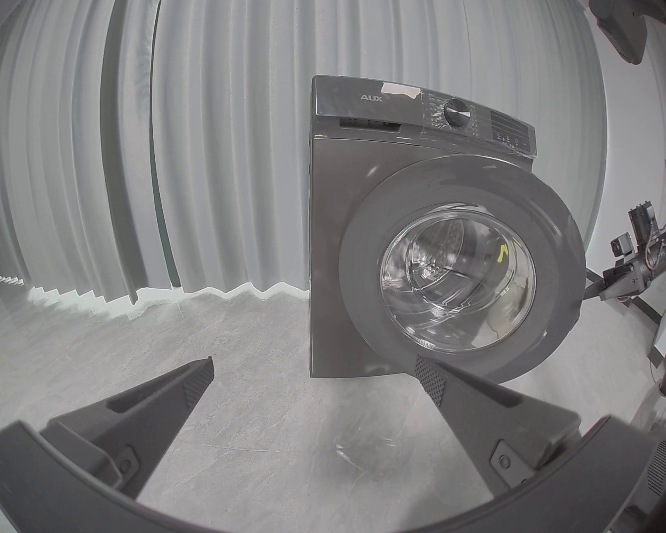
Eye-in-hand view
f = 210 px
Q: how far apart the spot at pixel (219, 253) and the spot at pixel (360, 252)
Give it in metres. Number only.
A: 0.757
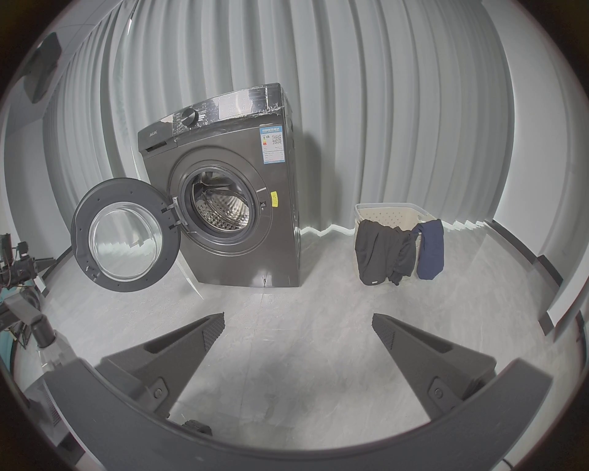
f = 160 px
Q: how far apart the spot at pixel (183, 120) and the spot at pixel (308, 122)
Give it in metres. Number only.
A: 0.701
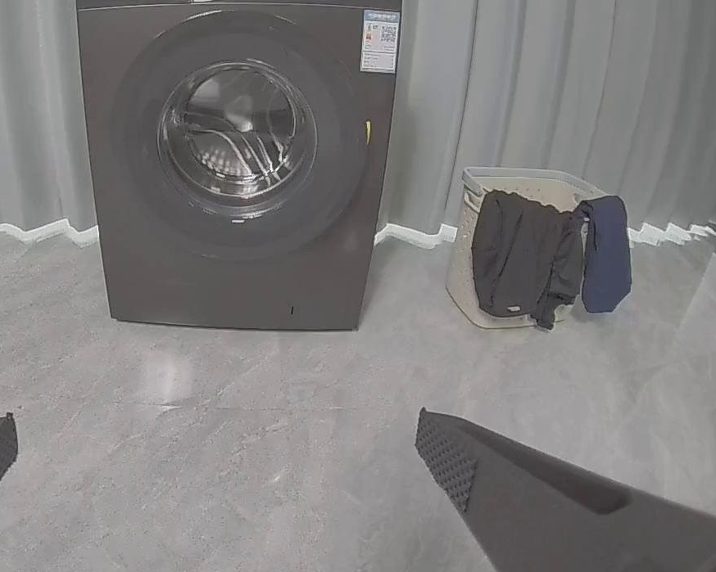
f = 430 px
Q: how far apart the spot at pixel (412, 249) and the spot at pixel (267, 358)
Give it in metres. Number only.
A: 0.733
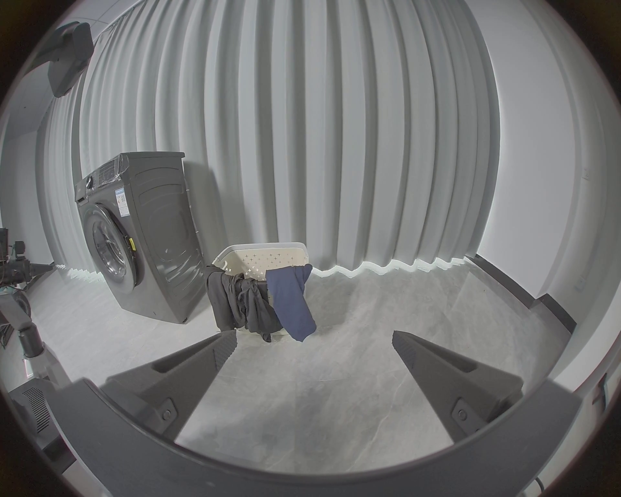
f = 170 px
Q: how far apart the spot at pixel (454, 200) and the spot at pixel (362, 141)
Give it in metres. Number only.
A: 0.837
